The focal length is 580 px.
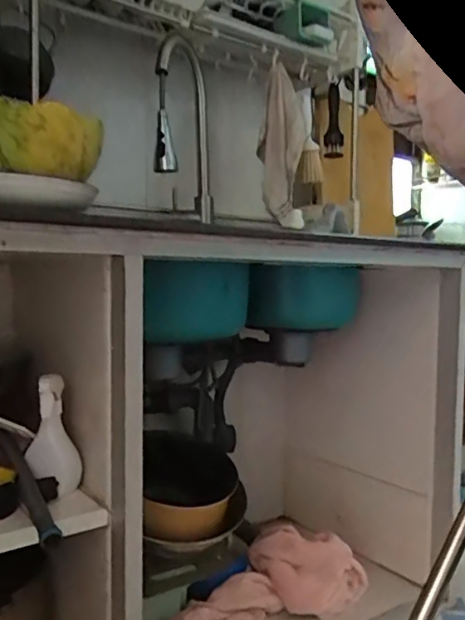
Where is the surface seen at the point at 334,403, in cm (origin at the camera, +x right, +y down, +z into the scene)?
(28.6, 26.4, 163.3)

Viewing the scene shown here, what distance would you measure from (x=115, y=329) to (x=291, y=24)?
101.8cm

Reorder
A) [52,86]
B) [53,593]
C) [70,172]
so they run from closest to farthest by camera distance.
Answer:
[70,172] → [53,593] → [52,86]

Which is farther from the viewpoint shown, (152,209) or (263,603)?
(152,209)

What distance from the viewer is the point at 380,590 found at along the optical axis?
4.086 ft

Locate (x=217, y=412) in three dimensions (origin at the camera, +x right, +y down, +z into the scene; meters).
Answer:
(-0.034, 0.244, 1.376)

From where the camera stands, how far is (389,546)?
1.379m

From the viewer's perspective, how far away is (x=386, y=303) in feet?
5.362

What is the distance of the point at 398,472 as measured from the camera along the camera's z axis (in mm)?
1604

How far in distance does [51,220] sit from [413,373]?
1196 mm

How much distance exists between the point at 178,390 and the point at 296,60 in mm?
871

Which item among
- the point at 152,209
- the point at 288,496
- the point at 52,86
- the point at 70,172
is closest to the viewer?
the point at 70,172

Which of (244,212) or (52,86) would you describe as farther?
(244,212)

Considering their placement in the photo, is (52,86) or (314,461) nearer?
(52,86)

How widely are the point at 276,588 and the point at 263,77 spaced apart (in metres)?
1.176

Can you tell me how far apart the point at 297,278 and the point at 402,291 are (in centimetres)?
48.7

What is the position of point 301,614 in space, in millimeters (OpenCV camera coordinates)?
(139, 617, 1167)

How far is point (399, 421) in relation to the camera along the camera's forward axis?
5.325ft

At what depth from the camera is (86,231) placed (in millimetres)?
742

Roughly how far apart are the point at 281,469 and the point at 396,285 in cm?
60.4

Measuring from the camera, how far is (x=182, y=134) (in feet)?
4.449

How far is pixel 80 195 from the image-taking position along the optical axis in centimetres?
74.6

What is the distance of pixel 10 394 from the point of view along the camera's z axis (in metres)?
1.054
